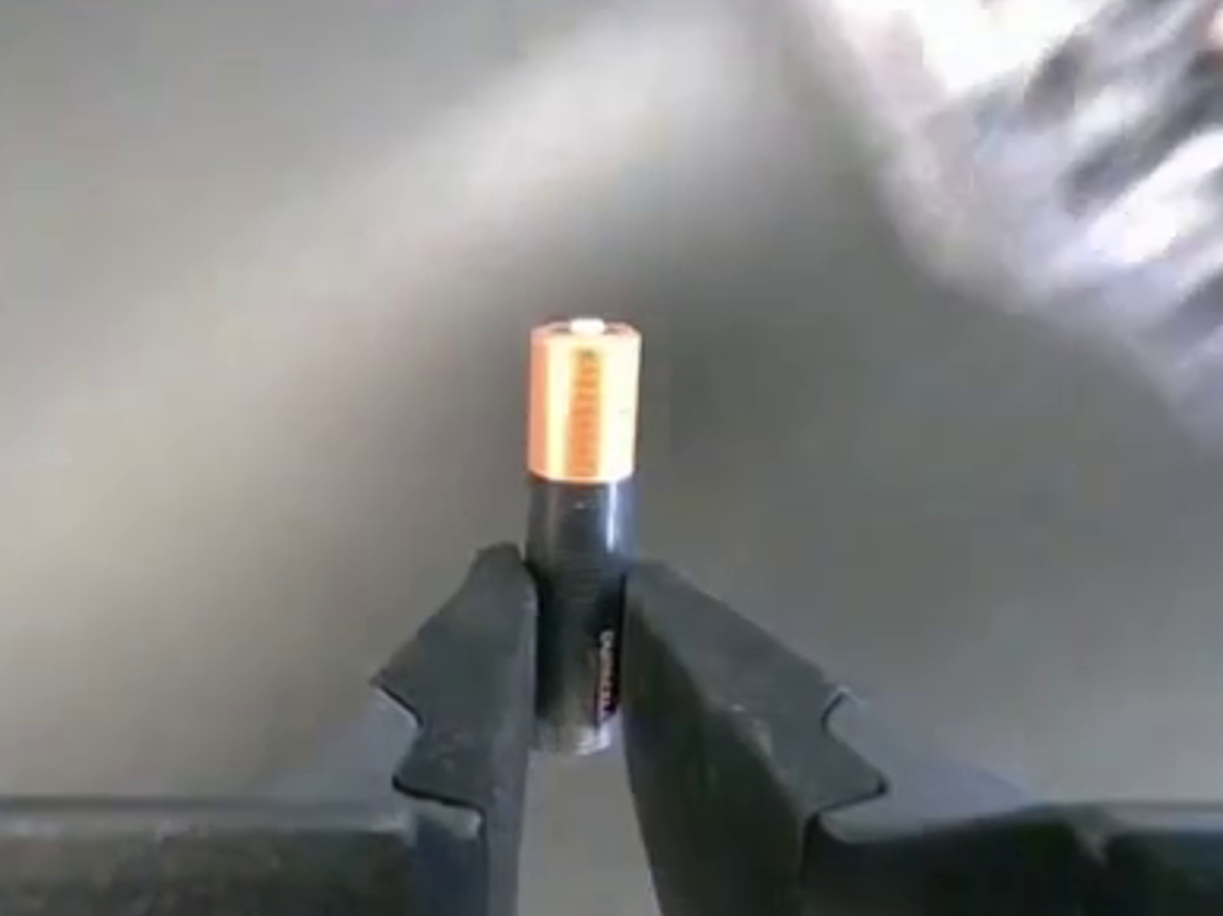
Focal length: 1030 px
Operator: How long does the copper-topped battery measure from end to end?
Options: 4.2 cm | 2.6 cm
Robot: 4.2 cm
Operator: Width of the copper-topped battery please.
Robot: 1.0 cm
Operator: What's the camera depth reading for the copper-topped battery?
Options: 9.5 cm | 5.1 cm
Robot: 9.5 cm
